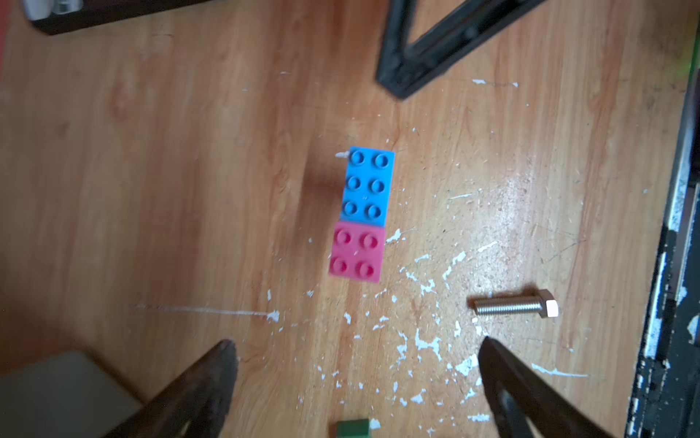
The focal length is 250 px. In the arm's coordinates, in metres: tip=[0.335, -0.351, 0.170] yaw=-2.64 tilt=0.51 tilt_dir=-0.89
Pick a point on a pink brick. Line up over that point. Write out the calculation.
Pink brick: at (358, 239)
Spot straight below the gripper: (369, 271)
Offset right in the picture ≈ -0.003 m
Offset up in the picture ≈ 0.037 m
Picture right, in the arm's axes = (cos(yaw), sin(yaw)) = (cos(-2.64), sin(-2.64)) = (-0.877, -0.481)
Picture up, in the arm's axes = (-sin(yaw), cos(yaw)) = (0.481, -0.877)
Move = offset right × picture right + offset up × picture up = -0.003 × (-0.877, -0.481) + 0.037 × (0.481, -0.877) = (0.020, -0.031) m
New position = tip + move = (0.335, -0.351) + (0.020, -0.031) = (0.355, -0.382) m
Distance to move = √(0.020² + (-0.031)²) = 0.037 m
Lined up to begin with (within 0.02 m)? 0.037 ≥ 0.02, so no
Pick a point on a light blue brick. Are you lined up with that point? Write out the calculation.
Light blue brick: at (370, 163)
Spot straight below the gripper: (369, 271)
Offset right in the picture ≈ 0.004 m
Offset up in the picture ≈ 0.083 m
Picture right, in the arm's axes = (cos(yaw), sin(yaw)) = (cos(-2.64), sin(-2.64)) = (-0.877, -0.481)
Picture up, in the arm's axes = (-sin(yaw), cos(yaw)) = (0.481, -0.877)
Move = offset right × picture right + offset up × picture up = 0.004 × (-0.877, -0.481) + 0.083 × (0.481, -0.877) = (0.036, -0.075) m
New position = tip + move = (0.335, -0.351) + (0.036, -0.075) = (0.371, -0.426) m
Distance to move = √(0.036² + (-0.075)²) = 0.083 m
Lined up (within 0.02 m)? 0.083 ≥ 0.02, so no
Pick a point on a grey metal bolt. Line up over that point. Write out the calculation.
Grey metal bolt: at (540, 304)
Spot straight below the gripper: (369, 271)
Offset right in the picture ≈ 0.153 m
Offset up in the picture ≈ -0.023 m
Picture right, in the arm's axes = (cos(yaw), sin(yaw)) = (cos(-2.64), sin(-2.64)) = (-0.877, -0.481)
Picture up, in the arm's axes = (-sin(yaw), cos(yaw)) = (0.481, -0.877)
Move = offset right × picture right + offset up × picture up = 0.153 × (-0.877, -0.481) + (-0.023) × (0.481, -0.877) = (-0.145, -0.053) m
New position = tip + move = (0.335, -0.351) + (-0.145, -0.053) = (0.190, -0.404) m
Distance to move = √((-0.145)² + (-0.053)²) = 0.154 m
Lined up to begin with (within 0.02 m)? 0.154 ≥ 0.02, so no
